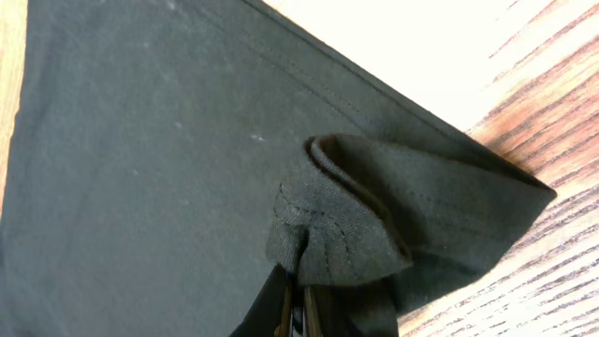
- camera depth of pixel [247, 280]: 18.4 cm.
- distance from camera to pixel [381, 42]: 12.6 cm.
- distance pixel [247, 280] to pixel [553, 87]: 17.2 cm.
- farther one between pixel [357, 91] and pixel [25, 109]: Pixel [25, 109].
- pixel [553, 87] range from camera: 10.2 cm.
- pixel [133, 165] distance to camera: 22.2 cm.
- distance camera to pixel [393, 24]: 12.3 cm.
- pixel [25, 109] to pixel [381, 42] dist: 33.8 cm.
